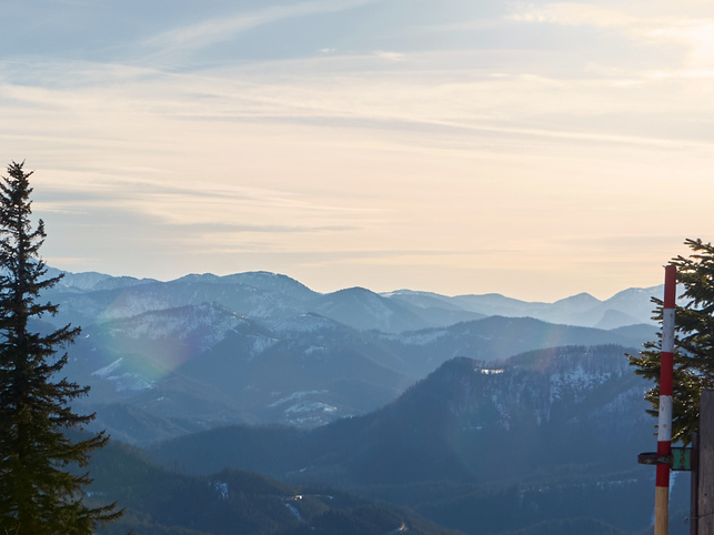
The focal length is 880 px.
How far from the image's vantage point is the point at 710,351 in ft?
35.7

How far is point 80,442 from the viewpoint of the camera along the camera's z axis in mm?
28541

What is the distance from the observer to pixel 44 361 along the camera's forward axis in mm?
29961

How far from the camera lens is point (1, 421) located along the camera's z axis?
27.1 metres

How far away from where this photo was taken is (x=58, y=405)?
28.1m

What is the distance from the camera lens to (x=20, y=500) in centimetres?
2626

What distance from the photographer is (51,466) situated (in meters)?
27.5

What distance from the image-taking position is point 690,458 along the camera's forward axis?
7177 millimetres

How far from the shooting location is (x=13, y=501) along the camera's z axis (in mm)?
26507
